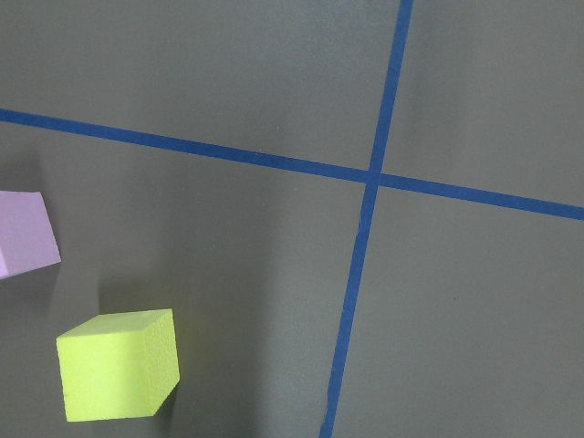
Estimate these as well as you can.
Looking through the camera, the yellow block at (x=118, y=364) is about 285 millimeters away.
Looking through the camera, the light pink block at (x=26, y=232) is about 317 millimeters away.
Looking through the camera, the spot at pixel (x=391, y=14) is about 335 millimeters away.
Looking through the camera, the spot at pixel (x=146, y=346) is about 290 millimeters away.
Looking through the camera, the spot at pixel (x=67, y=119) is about 345 millimeters away.
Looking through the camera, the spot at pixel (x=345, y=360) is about 350 millimeters away.
